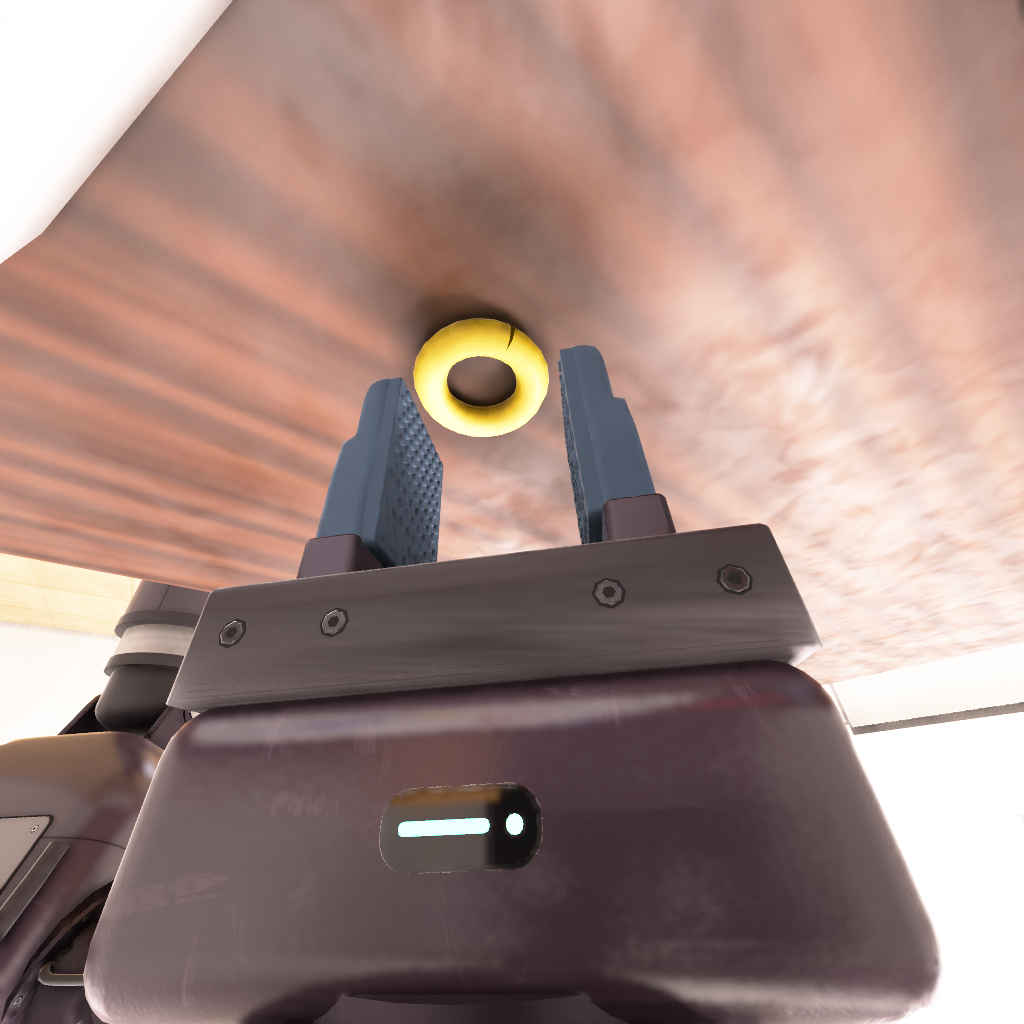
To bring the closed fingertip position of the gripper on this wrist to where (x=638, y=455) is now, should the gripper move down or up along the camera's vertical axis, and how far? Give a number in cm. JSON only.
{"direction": "down", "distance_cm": 1.8}

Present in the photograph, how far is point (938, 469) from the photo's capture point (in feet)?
0.84

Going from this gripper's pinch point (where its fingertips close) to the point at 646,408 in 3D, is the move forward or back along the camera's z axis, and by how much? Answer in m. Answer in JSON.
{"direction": "forward", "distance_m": 0.081}

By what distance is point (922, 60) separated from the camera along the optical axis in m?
0.11

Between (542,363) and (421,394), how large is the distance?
2.06 inches

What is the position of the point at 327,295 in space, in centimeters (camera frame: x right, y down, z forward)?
(-6.8, -8.0, 15.8)

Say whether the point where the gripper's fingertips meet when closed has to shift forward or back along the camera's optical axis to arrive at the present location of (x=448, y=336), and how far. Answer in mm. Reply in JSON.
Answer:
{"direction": "forward", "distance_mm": 34}

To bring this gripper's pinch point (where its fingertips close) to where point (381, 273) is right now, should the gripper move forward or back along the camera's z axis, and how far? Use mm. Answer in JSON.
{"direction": "forward", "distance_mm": 24}

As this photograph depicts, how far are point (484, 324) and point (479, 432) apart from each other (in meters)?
0.05

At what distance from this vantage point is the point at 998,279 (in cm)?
16.3

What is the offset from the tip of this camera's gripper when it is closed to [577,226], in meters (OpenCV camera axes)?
(0.027, -0.066, 0.015)

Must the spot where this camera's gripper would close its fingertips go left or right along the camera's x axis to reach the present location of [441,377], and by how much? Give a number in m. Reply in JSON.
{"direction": "left", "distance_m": 0.023}

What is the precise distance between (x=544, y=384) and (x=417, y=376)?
0.172 ft

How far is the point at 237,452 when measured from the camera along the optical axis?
8.73 inches

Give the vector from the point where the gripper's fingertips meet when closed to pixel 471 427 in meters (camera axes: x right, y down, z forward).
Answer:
(-0.013, -0.010, 0.068)

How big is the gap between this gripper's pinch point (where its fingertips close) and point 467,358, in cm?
6.6

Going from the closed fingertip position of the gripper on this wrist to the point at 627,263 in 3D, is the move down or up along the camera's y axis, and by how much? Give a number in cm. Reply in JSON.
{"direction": "up", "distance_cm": 6.0}

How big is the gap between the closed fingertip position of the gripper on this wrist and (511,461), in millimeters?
108

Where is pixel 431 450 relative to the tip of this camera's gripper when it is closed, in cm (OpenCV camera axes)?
(-1.9, 1.0, 0.3)

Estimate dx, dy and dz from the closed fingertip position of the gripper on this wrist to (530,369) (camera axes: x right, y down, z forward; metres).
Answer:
(0.013, -0.028, 0.044)
